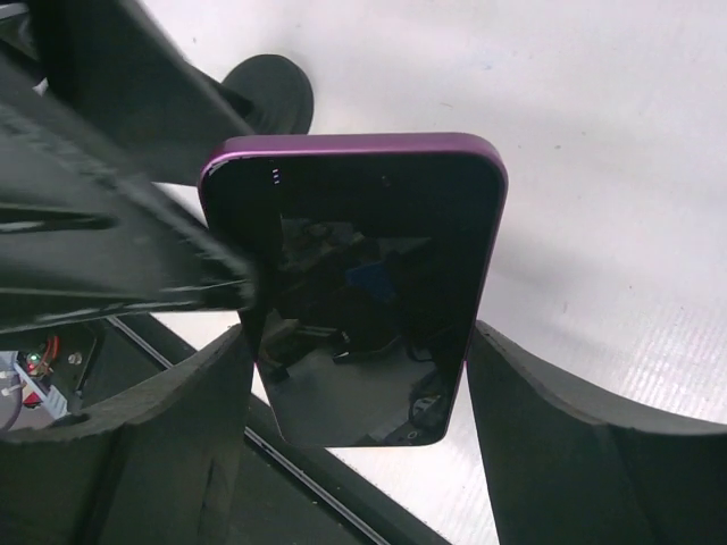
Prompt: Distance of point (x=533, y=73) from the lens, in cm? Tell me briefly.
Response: The depth of point (x=533, y=73) is 29.5 cm.

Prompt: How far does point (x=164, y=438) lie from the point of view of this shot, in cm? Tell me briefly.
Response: The range from the camera to point (x=164, y=438) is 8.1 cm.

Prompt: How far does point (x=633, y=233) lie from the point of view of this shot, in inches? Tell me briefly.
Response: The depth of point (x=633, y=233) is 10.1 in.

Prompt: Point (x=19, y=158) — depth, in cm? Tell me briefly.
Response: Along the camera's viewing axis, point (x=19, y=158) is 8.5 cm out.

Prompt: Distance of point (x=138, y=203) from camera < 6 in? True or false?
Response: True.

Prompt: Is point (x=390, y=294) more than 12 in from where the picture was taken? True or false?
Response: False.

